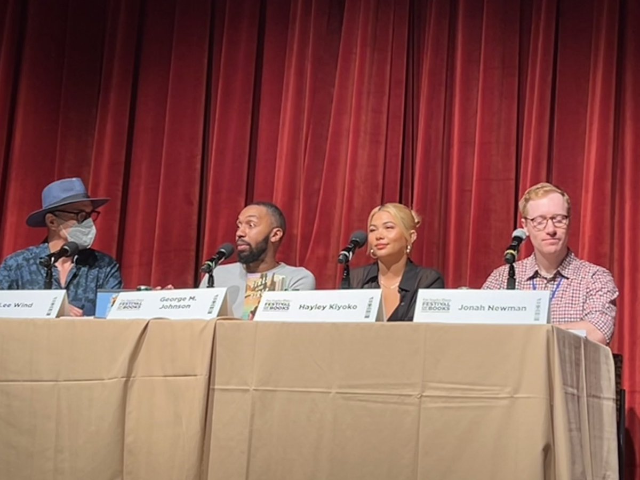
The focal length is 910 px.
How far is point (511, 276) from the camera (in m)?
2.785
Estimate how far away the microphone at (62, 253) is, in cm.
338.3
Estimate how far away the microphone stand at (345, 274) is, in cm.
299.2
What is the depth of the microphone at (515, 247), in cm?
278.5
